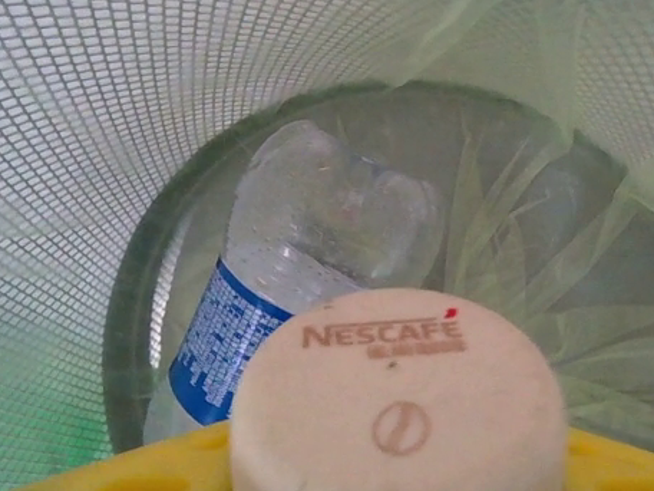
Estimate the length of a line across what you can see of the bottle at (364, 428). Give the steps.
Physical span ≈ 3.8 cm
Endpoints: (230, 428), (565, 428)
Apparent span = 565 - 230 = 335 px
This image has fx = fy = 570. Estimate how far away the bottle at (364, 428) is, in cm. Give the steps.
Depth = focal length × physical span / apparent span = 570 × 3.8 / 335 = 6.5 cm
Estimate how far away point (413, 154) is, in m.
0.186
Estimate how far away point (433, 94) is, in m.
0.186
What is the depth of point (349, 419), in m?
0.062
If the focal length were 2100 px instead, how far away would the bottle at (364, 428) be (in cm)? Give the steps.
Depth = focal length × physical span / apparent span = 2100 × 3.8 / 335 = 23.8 cm
